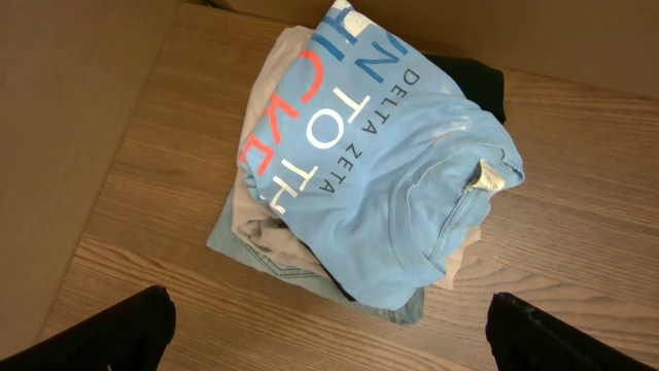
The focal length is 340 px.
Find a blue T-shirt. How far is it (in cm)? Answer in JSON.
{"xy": [378, 160], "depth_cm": 31.6}
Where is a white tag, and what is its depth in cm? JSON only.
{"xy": [490, 181], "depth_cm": 28.6}
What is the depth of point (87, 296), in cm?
43.6
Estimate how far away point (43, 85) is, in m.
0.348
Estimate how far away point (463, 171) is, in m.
0.289
